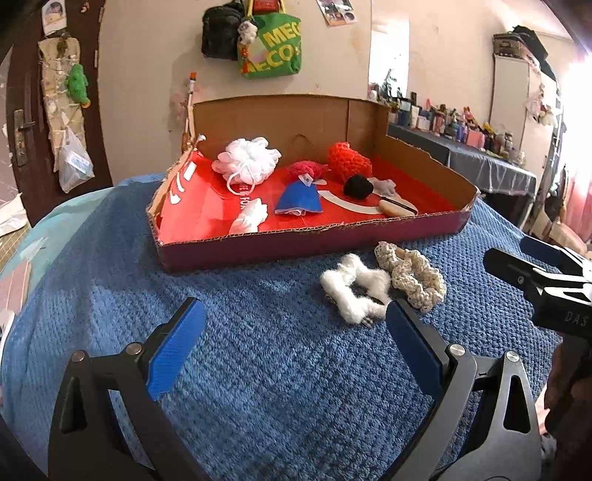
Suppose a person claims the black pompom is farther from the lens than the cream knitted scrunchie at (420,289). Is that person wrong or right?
right

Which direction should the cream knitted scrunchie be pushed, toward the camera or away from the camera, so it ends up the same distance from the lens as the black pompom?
away from the camera

